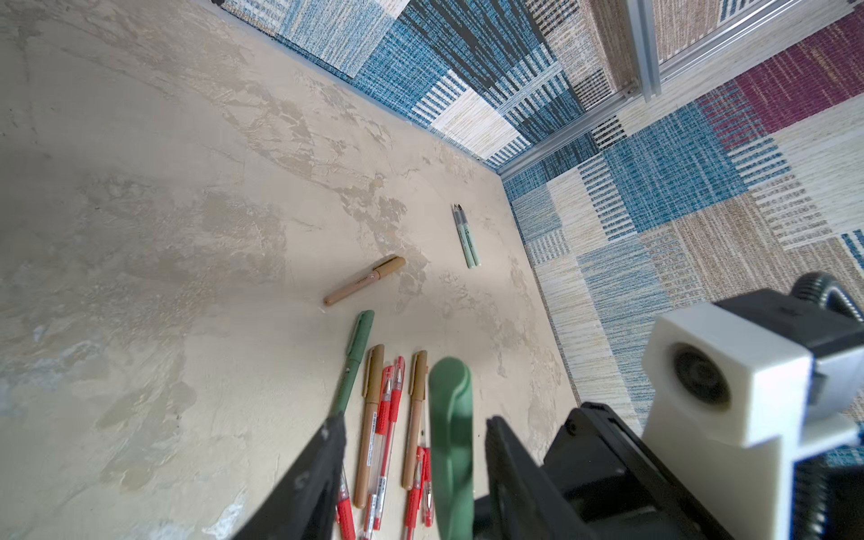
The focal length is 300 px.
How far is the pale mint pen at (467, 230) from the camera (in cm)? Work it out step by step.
True size ≈ 12.2 cm
Edges: (460, 205), (478, 266)
Size in the image = sqrt((478 - 460)^2 + (266 - 205)^2) = 64 px
Depth = focal length * true size / size in the image = 300 * 12.2 / 64 = 57.2 cm
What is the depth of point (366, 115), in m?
0.493
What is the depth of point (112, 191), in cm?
22.2
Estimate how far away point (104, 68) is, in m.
0.245
